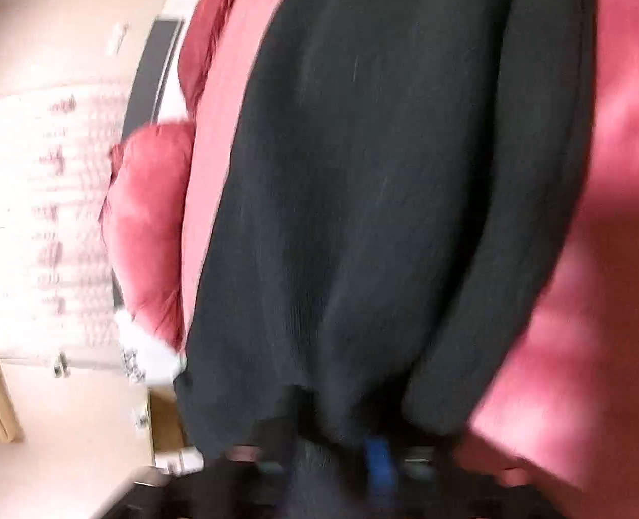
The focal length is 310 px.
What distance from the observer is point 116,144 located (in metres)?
1.52

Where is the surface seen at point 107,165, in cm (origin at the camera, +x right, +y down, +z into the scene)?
(-130.6, -63.9, 153.4)

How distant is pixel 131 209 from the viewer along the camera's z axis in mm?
1005

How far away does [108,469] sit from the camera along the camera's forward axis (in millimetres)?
1482

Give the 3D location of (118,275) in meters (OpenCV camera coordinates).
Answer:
(-0.809, 0.032, 1.059)

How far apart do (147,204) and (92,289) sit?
3.585 feet

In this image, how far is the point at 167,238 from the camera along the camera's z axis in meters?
1.08

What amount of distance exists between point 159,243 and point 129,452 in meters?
1.87

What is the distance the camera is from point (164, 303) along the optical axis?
1113 millimetres

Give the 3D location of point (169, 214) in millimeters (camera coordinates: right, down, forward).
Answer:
(-555, -182, 1053)

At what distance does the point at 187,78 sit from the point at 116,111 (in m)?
0.82

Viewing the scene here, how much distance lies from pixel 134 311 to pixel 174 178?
1.763 feet

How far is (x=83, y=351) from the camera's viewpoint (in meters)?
1.62

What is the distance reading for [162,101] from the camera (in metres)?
1.56

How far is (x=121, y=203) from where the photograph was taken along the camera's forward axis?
3.337ft

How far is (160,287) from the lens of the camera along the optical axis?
1.09 meters

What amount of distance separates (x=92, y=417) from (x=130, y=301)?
1.44 metres

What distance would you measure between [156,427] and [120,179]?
1.71 meters
